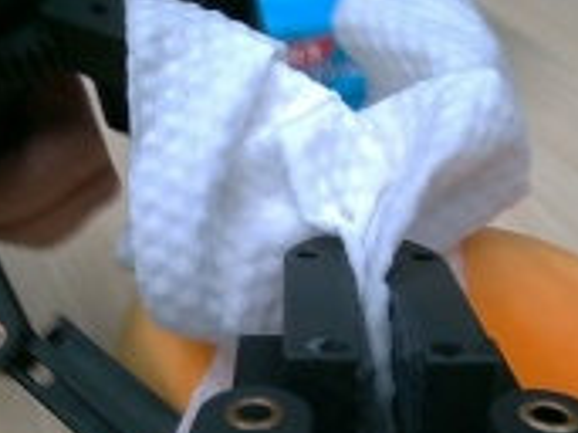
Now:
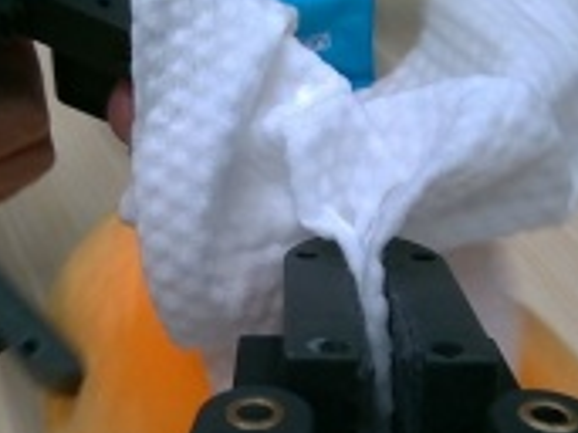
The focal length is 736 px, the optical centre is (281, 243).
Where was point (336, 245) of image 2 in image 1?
moved
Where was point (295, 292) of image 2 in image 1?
on the gripper
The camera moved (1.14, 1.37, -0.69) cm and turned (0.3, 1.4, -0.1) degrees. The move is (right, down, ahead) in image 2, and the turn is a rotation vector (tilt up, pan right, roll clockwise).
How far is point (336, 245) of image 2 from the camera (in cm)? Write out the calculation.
Match in image 1: it moved, so can't triangulate
Estimated depth: about 10.0 cm
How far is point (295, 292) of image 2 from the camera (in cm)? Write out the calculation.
Match in image 1: it moves with the camera, so can't triangulate
Estimated depth: about 8.7 cm
